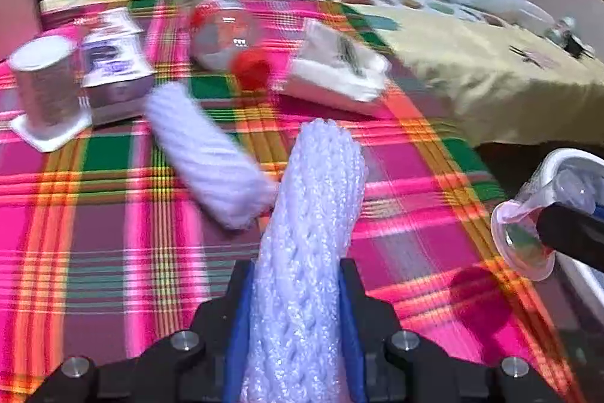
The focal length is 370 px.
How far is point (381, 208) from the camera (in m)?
0.223
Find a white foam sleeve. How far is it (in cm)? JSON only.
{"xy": [293, 369], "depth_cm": 8.4}
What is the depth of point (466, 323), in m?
0.172
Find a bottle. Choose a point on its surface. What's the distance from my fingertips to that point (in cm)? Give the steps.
Where the fingertips would meet: at (292, 271), depth ~ 13.1 cm
Bottle: at (223, 29), depth ~ 26.8 cm
Ahead = object depth - fingertip depth = 26.8 - 13.1 = 13.7 cm
Right of the fingertips ~ -5.4 cm
Down from the fingertips ~ -14.9 cm
Total distance = sqrt(ahead**2 + right**2 + down**2) = sqrt(13.7**2 + (-5.4)**2 + (-14.9)**2) = 20.9 cm
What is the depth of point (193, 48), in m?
0.283
